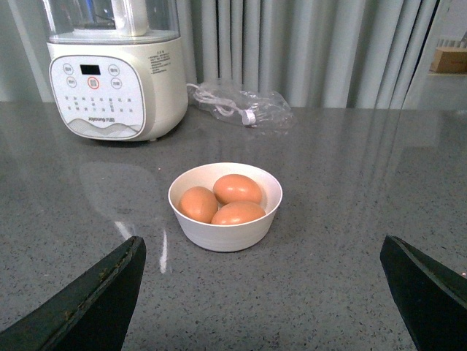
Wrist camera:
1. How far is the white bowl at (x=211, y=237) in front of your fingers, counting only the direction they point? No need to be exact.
It's 13 centimeters.
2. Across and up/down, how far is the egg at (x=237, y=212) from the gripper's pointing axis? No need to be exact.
Move the gripper 1 centimeter left and 9 centimeters down.
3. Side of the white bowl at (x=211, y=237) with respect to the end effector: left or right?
Hmm, left.
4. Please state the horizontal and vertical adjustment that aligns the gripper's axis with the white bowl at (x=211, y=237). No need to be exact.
Shift 3 centimeters left and 11 centimeters down.
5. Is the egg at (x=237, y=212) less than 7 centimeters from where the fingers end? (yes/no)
No
